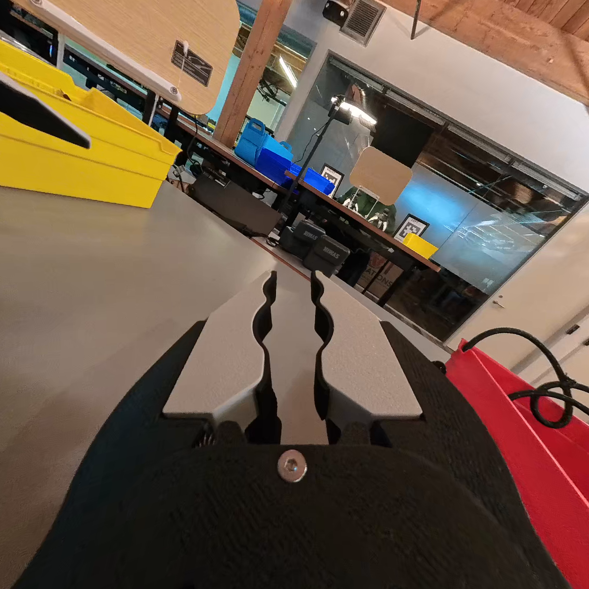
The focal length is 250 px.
Q1. Compute the depth of the point at 215,502 in camera coordinates. Reply in plain English.
A1. Looking through the camera, the point at 215,502 is about 1.8 inches away.

Q2. Compute the depth of the point at 232,245 in camera coordinates. Reply in plain English.
A2. Looking through the camera, the point at 232,245 is about 17.6 inches away.

Q3. Compute the depth of the point at 237,505 in camera coordinates. Reply in plain English.
A3. Looking through the camera, the point at 237,505 is about 1.8 inches away.

Q4. Compute the depth of the point at 26,507 in camera coordinates. Reply in plain English.
A4. Looking through the camera, the point at 26,507 is about 3.8 inches away.

Q5. Compute the depth of the point at 371,315 in camera coordinates. Reply in plain English.
A5. Looking through the camera, the point at 371,315 is about 3.9 inches away.

Q6. Compute the depth of the point at 209,240 in camera coordinates. Reply in plain English.
A6. Looking through the camera, the point at 209,240 is about 16.1 inches away.

